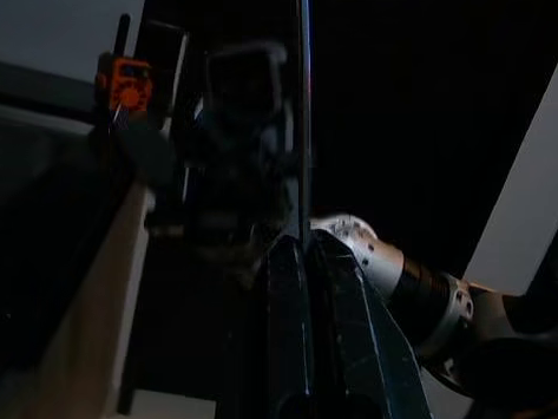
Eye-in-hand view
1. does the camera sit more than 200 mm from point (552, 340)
yes
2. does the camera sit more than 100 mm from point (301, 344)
no
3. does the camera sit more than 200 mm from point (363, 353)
no
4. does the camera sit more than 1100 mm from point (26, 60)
no
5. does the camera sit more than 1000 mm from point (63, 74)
no
